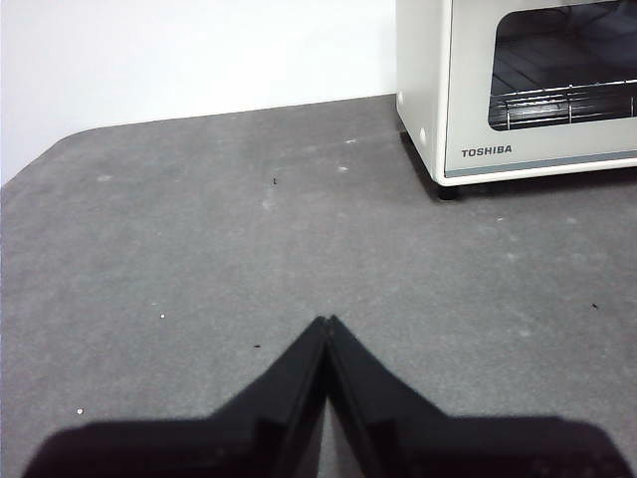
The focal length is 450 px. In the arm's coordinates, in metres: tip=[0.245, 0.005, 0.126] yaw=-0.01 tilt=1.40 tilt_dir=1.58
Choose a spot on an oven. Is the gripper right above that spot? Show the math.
Oven: at (540, 102)
Spot straight below the gripper: below the picture
Error right in the picture ≈ 0.165 m
Error up in the picture ≈ 0.270 m
Picture right, in the arm's axes = (cos(yaw), sin(yaw)) = (cos(-0.01), sin(-0.01)) = (1.000, -0.010)
Picture up, in the arm's axes = (-sin(yaw), cos(yaw)) = (0.010, 1.000)
Move = error right * picture right + error up * picture up = 0.165 * (1.000, -0.010) + 0.270 * (0.010, 1.000) = (0.168, 0.268) m
Target = tip + move = (0.245, 0.005) + (0.168, 0.268) = (0.413, 0.273) m
Distance to move = sqrt(0.168^2 + 0.268^2) = 0.316 m
Lined up (within 0.02 m)? 0.316 >= 0.02, so no
